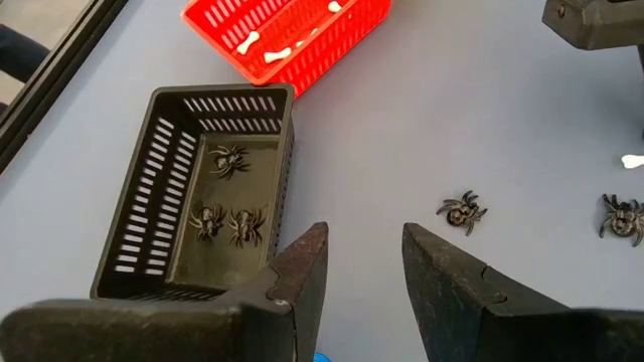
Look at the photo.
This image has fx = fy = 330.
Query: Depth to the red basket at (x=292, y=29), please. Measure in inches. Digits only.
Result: 12
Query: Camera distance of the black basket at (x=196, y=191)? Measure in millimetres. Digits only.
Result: 270
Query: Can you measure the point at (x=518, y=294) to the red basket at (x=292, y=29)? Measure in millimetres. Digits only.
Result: 303
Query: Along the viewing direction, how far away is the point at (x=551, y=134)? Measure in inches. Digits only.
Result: 9
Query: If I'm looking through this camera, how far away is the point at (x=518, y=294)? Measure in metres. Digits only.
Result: 0.06
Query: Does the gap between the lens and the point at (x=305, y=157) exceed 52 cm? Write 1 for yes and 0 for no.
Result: 0
